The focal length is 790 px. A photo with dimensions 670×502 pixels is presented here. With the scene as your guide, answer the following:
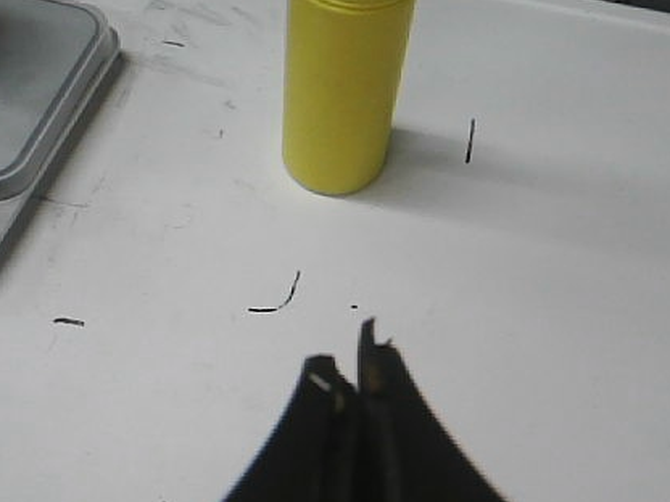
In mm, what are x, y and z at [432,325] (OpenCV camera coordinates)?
(53, 41, 435)

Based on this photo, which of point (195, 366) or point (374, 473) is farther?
point (195, 366)

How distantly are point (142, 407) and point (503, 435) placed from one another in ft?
0.589

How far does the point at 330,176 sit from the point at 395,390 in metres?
0.368

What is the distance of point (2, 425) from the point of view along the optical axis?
38.6cm

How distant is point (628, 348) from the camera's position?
0.439 metres

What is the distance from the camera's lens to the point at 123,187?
46.6cm

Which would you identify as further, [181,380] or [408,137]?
[408,137]

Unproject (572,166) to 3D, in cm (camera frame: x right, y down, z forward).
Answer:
(15.2, -5.4, 50.6)

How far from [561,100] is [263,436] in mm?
306

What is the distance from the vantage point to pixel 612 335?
17.38 inches

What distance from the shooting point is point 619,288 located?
45.9 centimetres

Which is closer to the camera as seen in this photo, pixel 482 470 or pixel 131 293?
pixel 482 470

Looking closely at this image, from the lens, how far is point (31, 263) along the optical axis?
433 mm

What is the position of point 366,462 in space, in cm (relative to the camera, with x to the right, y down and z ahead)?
(0.4, 2.4, 9.3)

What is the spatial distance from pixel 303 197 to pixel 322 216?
0.018 m

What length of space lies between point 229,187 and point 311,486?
403mm

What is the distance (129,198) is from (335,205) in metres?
0.120

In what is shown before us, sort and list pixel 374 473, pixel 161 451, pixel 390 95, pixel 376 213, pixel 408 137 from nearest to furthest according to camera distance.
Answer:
pixel 374 473 → pixel 161 451 → pixel 390 95 → pixel 376 213 → pixel 408 137

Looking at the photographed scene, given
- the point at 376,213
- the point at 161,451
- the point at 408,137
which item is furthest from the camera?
the point at 408,137

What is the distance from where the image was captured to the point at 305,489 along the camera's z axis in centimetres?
7.9

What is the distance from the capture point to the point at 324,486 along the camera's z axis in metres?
0.080

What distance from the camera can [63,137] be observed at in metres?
0.455
